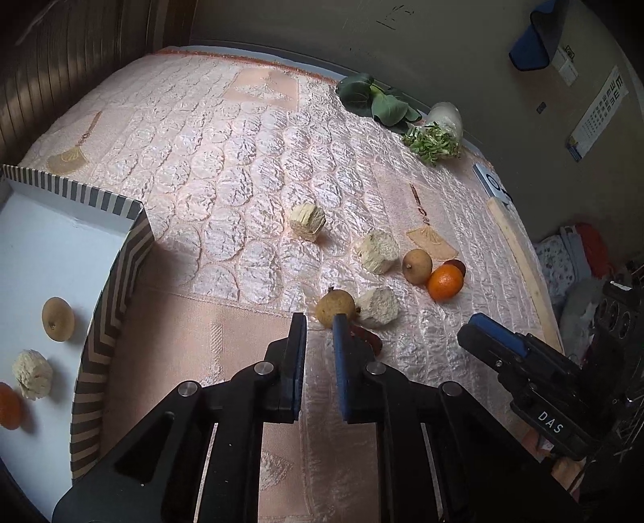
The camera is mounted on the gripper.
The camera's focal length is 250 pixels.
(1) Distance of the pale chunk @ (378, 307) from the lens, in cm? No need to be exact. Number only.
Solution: 16
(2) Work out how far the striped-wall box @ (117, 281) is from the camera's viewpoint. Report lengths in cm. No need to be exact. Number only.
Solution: 9
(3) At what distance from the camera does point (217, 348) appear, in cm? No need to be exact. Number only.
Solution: 12
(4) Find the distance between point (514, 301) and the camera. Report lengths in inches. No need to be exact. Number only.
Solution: 10
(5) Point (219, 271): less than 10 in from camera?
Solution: yes
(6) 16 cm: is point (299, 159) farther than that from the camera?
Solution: yes
